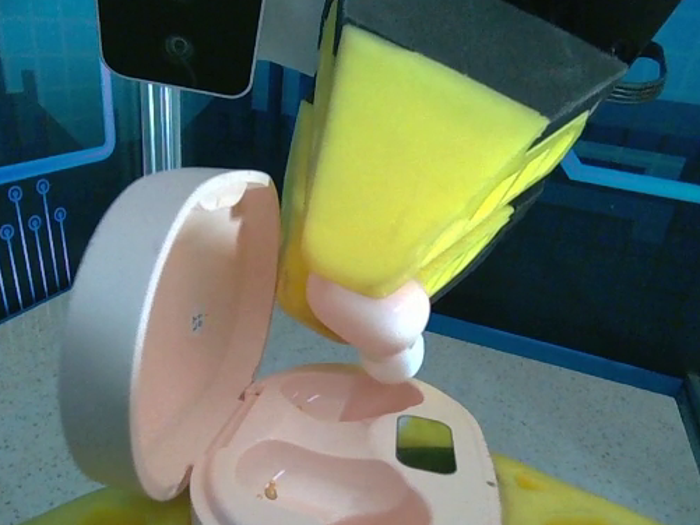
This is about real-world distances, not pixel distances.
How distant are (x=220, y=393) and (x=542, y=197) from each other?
23.85 inches

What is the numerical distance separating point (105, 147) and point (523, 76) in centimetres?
71.2

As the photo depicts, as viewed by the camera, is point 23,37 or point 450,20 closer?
point 450,20

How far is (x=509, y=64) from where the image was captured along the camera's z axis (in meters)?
0.09

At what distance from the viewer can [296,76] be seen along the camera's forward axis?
0.69 meters

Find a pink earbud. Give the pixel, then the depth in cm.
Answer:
(375, 323), 8.2 cm

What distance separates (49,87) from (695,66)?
2.215ft

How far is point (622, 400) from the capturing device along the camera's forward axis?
0.57m

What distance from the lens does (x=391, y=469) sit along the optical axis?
69 millimetres

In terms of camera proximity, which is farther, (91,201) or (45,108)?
(91,201)

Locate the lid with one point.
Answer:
(173, 335)

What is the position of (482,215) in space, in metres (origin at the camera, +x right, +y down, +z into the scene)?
(0.023, -0.008, 0.095)

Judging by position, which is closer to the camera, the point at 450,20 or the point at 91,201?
the point at 450,20

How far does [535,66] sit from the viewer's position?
0.09 meters

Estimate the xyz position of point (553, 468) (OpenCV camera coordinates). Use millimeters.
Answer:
(177, 179, 464)

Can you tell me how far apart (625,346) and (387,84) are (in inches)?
26.47

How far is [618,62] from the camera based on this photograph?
0.10 metres

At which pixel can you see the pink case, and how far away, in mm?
[340, 517], 65 mm

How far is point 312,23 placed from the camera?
158 mm

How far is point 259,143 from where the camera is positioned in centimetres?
73.7
